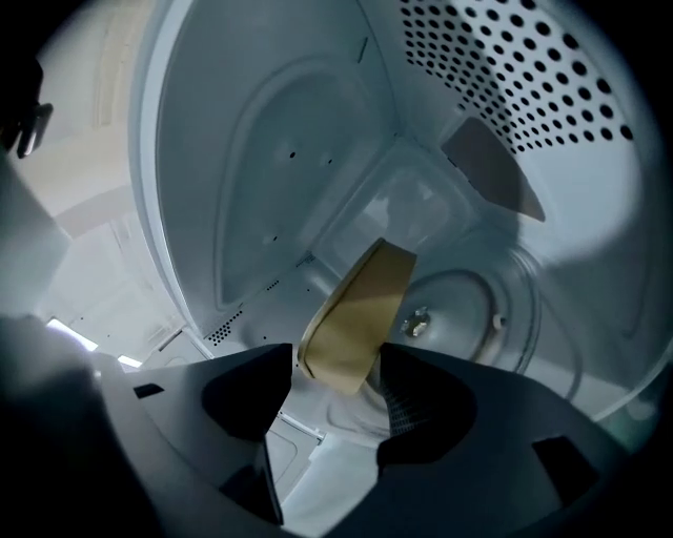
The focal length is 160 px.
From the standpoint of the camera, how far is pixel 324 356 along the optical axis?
8.8cm

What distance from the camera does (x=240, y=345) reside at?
0.586 ft

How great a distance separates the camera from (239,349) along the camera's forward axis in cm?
17.5

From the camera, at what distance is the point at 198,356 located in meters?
0.141

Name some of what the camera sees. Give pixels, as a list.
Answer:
- small hub [420, 323]
- tan food container [357, 321]
